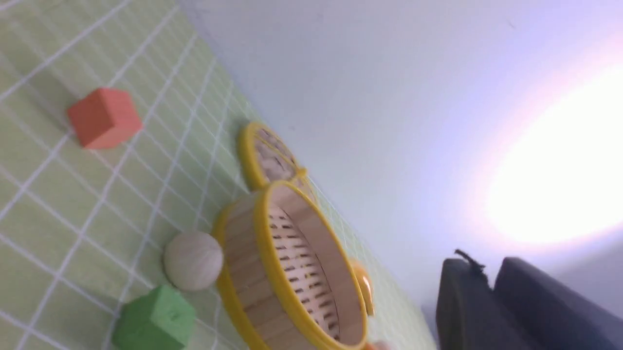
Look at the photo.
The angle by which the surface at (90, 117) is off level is 89°.
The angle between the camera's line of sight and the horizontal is 15°.
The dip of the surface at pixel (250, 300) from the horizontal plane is 89°.
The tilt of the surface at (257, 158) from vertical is 81°.
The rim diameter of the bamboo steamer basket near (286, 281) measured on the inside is 8.4 in.
